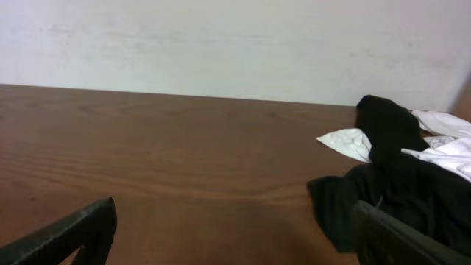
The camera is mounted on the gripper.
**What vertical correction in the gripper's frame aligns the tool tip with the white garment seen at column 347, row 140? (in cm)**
Down: 13.5 cm.

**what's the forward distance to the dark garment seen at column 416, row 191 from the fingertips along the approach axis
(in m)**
0.161 m.

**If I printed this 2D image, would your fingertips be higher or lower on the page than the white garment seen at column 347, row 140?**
Lower.

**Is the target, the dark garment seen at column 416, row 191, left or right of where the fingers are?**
Right.

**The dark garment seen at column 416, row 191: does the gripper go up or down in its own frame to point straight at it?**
Down.

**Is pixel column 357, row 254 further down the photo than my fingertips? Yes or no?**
Yes.

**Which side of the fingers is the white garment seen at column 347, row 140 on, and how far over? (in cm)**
Right: 21.7 cm.

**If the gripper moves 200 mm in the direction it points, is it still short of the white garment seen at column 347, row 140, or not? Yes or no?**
Yes.

